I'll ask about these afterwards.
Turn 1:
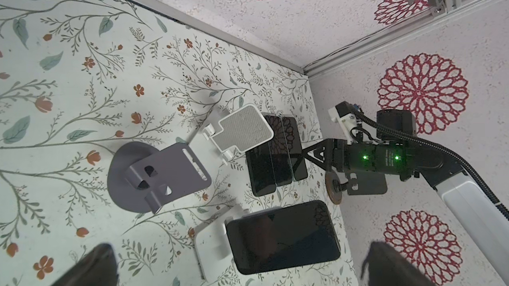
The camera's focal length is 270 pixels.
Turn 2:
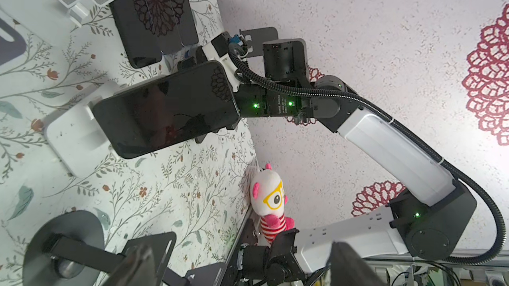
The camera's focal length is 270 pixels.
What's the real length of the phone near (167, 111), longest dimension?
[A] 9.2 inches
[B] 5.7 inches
B
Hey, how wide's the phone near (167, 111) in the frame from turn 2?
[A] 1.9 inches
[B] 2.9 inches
B
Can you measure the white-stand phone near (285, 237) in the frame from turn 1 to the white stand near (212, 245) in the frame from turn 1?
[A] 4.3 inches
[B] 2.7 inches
A
